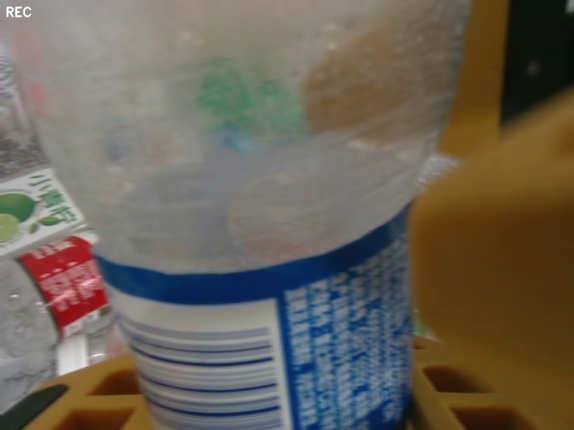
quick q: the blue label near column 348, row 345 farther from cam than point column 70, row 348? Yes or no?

No.

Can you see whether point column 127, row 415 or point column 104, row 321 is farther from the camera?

point column 104, row 321

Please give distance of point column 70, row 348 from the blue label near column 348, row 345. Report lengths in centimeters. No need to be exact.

24

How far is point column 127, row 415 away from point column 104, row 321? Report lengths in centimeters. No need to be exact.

23

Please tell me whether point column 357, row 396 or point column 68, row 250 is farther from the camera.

point column 68, row 250

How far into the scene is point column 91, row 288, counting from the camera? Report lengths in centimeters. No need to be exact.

23

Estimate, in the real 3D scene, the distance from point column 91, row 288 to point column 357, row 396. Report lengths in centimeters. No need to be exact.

22

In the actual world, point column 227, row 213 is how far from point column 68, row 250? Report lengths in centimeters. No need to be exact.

23

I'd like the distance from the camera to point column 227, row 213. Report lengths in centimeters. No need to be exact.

5

